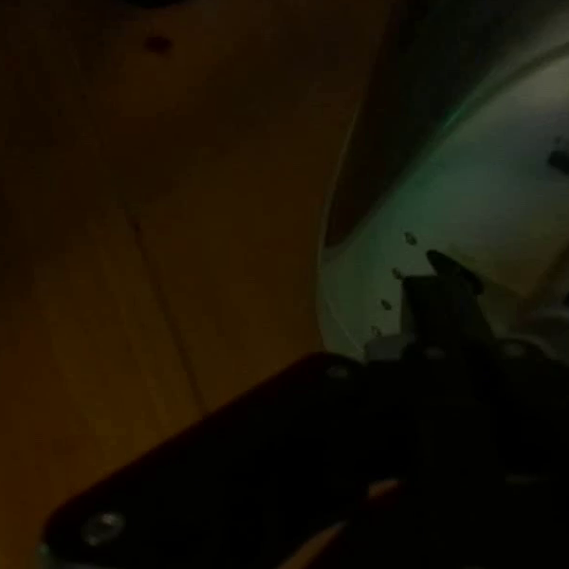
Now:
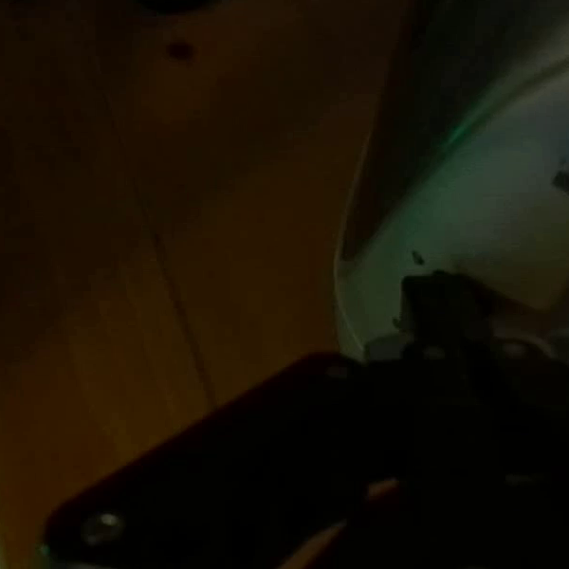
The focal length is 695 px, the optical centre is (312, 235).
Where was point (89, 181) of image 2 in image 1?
[67, 170]
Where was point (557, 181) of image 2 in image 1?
[551, 160]
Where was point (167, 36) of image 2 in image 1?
[144, 29]
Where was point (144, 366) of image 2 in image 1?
[125, 353]
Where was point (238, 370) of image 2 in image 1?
[220, 357]
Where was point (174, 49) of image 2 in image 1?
[152, 43]
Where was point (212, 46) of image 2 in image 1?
[190, 41]
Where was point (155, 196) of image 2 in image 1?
[134, 186]
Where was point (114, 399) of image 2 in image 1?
[95, 386]
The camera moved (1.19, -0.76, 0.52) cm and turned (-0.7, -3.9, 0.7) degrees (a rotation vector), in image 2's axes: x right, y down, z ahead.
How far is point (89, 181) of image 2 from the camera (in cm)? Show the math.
Match in image 1: (67, 170)
Lens distortion: small
Without the rotation = (67, 170) rotated by (0.7, 3.9, -0.7) degrees = (118, 166)
Parallax in x = 118 − 89 = 29 px
Pixels from centre = 118 − 312 = -194 px
Depth = (focal length × move right − pixels from centre × move ahead) ÷ parallax = (695 × 1.19 − (-194) × 0.52) ÷ 29 = (827.05 − (-100.88)) ÷ 29 = 927.93 ÷ 29 = 32.0 cm
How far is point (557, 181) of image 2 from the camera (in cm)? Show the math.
Match in image 1: (551, 160)
Lens distortion: small
Without the rotation = (551, 160) rotated by (0.7, 3.9, -0.7) degrees = (605, 146)
Parallax in x = 605 − 557 = 48 px
Pixels from centre = 605 − 312 = 293 px
Depth = (focal length × move right − pixels from centre × move ahead) ÷ parallax = (695 × 1.19 − 293 × 0.52) ÷ 48 = (827.05 − 152.36) ÷ 48 = 674.69 ÷ 48 = 14.1 cm
